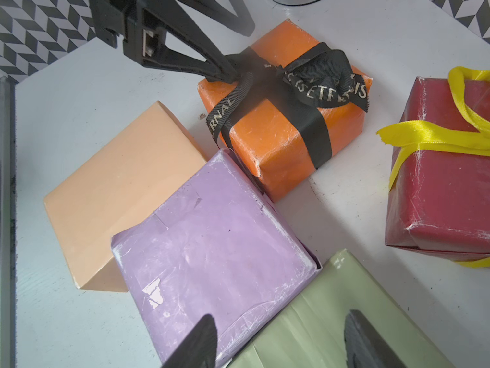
How far does the sage green box seen at (295, 354) lie from the point of view of this shot?
Roughly 6.3 inches.
I'm about to grab the lilac box seen at (215, 256). How wide is it?
Roughly 5.3 inches.
How long would a straight line from the orange box seen at (266, 141) to the lilac box seen at (215, 256) be?
Roughly 4.3 inches.
